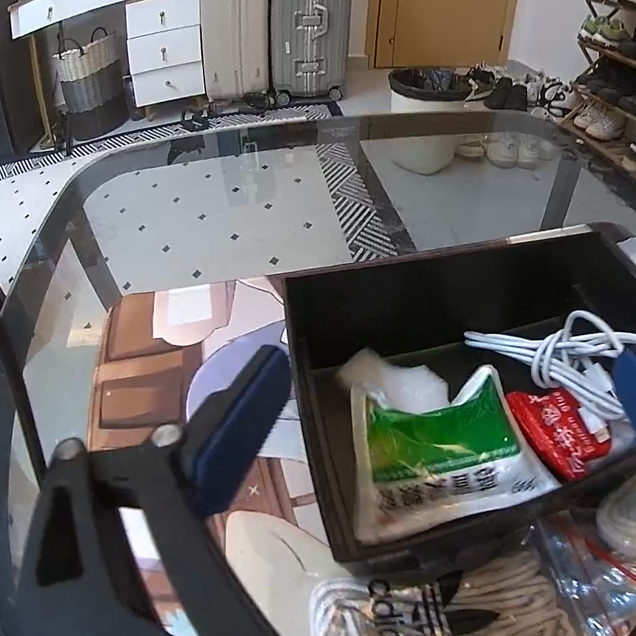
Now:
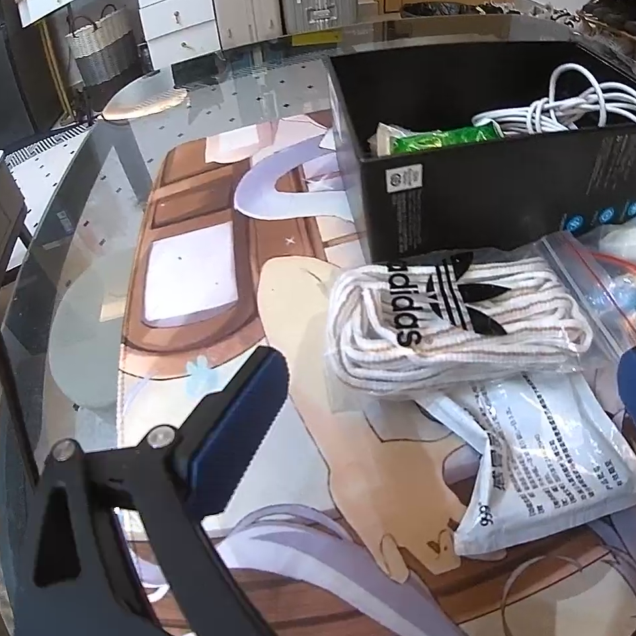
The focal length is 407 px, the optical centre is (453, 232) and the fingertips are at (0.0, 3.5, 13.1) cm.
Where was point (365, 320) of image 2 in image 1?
out of view
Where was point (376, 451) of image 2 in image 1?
out of view
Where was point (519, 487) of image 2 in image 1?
out of view
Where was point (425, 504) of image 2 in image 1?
out of view
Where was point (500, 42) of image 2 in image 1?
[502, 246]
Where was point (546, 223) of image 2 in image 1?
[541, 505]
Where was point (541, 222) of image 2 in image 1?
[535, 506]
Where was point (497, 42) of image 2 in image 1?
[498, 246]
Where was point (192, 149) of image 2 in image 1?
[138, 310]
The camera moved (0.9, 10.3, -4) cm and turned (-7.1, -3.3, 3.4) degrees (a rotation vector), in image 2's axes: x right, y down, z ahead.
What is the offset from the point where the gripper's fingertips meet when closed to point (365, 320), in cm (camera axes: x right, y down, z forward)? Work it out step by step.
In image 1: out of view, so can't triangulate
Estimated depth ≈ 13.8 cm
Right of the camera ≈ -3.1 cm
Down from the camera ≈ 3.1 cm
From the fingertips = (right, down, depth) − fingertips = (-3.1, 3.1, 13.8) − (0.0, 3.5, 13.1) = (-3.1, -0.4, 0.7) cm
Would the fingertips close on that exact spot? maybe
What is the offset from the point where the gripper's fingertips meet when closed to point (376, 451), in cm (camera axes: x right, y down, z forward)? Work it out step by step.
In image 1: out of view, so can't triangulate
Estimated depth ≈ 13.1 cm
Right of the camera ≈ -2.8 cm
Down from the camera ≈ 8.0 cm
From the fingertips = (right, down, depth) − fingertips = (-2.8, 8.0, 13.1) − (0.0, 3.5, 13.1) = (-2.8, 4.5, 0.0) cm
Would the fingertips close on that exact spot? no
